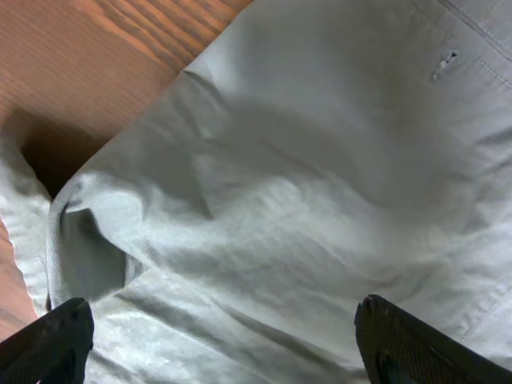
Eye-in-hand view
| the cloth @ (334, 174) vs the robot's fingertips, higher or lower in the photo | Higher. |
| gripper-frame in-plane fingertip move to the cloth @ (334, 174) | Right: 0.078 m, down: 0.024 m. |
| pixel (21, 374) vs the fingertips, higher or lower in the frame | Lower. |
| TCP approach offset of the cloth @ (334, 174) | 0.154 m. |
